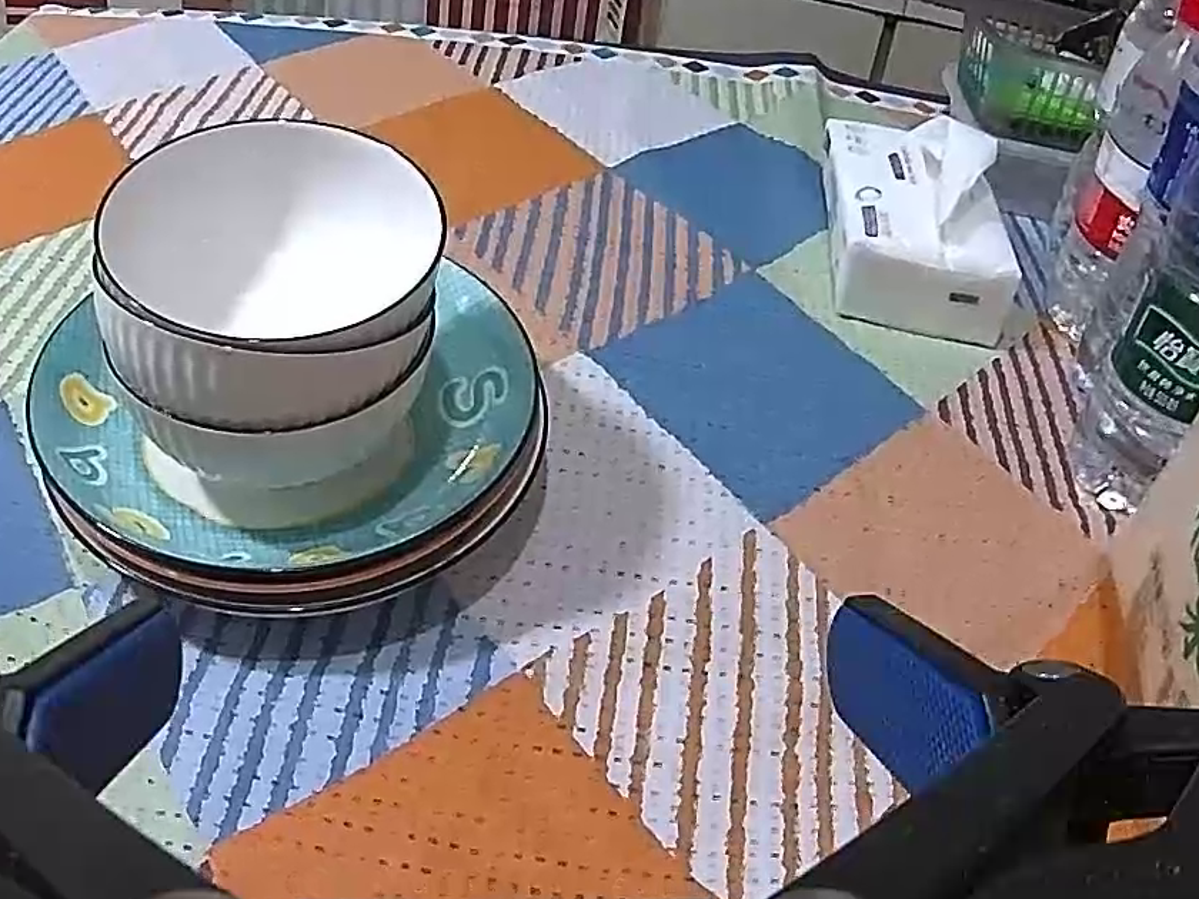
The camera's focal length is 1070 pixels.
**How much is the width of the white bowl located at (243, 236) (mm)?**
Around 114 mm.

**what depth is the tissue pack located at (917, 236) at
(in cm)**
Around 53.0 cm.

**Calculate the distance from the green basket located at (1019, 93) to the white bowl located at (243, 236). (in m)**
Around 0.512 m.

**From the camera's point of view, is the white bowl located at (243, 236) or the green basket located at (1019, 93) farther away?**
The green basket.

